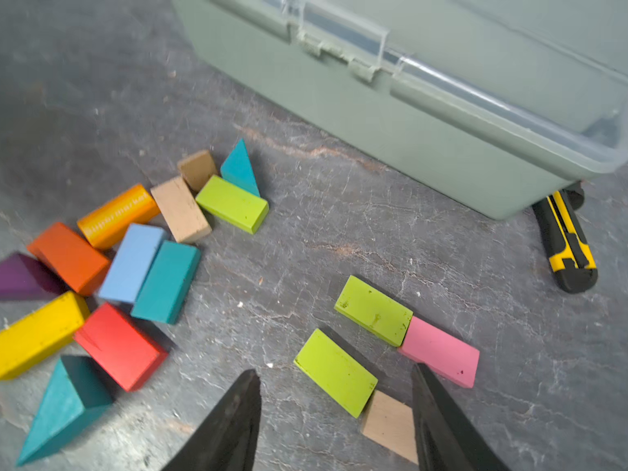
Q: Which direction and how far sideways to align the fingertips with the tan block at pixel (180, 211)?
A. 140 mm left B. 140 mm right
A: A
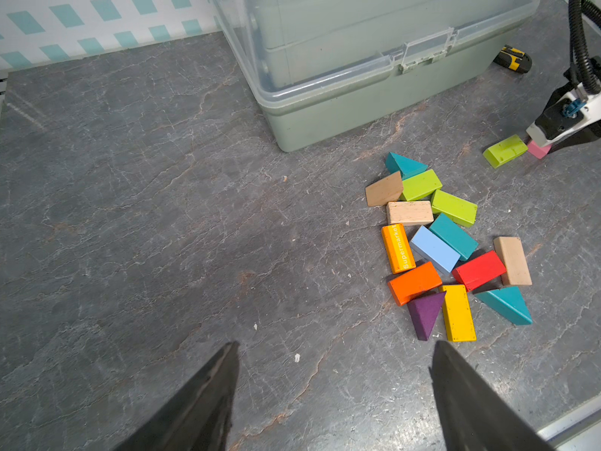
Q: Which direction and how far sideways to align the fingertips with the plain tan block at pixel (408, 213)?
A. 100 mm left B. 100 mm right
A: B
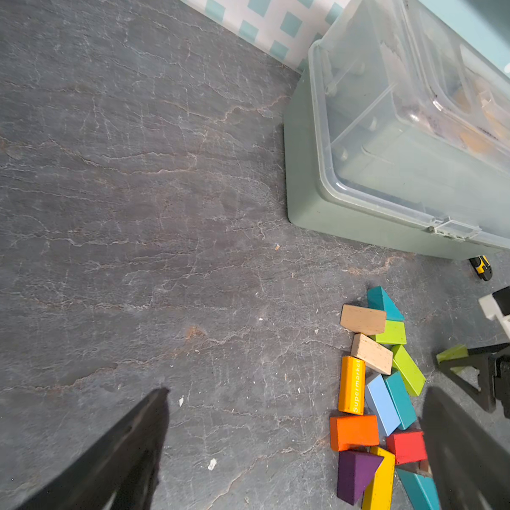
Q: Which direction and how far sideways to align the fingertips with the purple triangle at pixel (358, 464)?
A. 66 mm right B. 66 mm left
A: A
